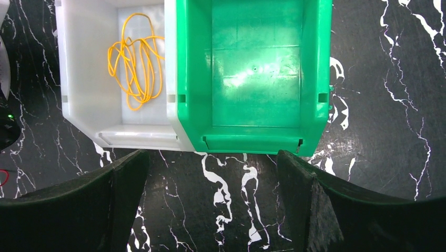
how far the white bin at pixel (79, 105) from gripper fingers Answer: My estimate: 0.16 m.
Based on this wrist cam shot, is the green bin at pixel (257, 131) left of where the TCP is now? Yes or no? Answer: No.
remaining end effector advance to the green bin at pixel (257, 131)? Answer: Something like 0.06 m.
